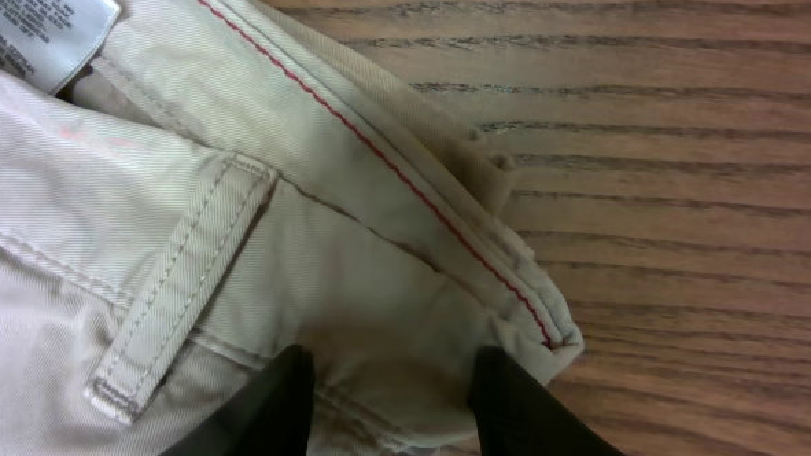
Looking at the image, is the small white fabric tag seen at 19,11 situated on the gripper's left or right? Left.
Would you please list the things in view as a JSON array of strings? ["beige garment", "belt loop", "fabric tag with printed text", "wooden surface", "dark gripper fingers"]
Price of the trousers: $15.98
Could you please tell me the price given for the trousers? $15.98
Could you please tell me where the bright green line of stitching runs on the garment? The line is red, not green; it runs along the waistband's edge.
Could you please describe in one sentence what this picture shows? A pale beige garment with stitched seams lies crumpled on a wooden surface, with two dark gripper fingertips at the bottom edge of the view.
